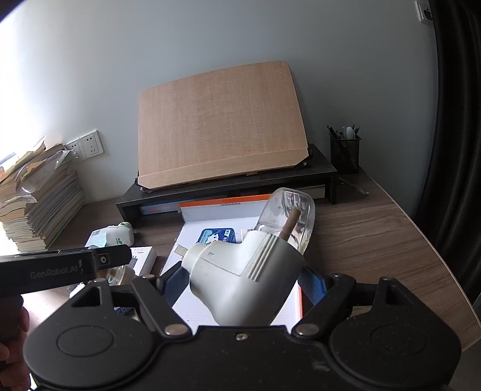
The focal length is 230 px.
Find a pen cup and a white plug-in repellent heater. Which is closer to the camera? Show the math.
Pen cup: pixel (344, 151), depth ≈ 52.0 cm
White plug-in repellent heater: pixel (244, 281), depth ≈ 10.0 cm
Depths: 10.0 < 52.0
Closer to the camera: white plug-in repellent heater
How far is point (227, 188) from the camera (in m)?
0.435
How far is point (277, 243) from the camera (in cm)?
10.7
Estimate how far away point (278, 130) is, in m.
0.452
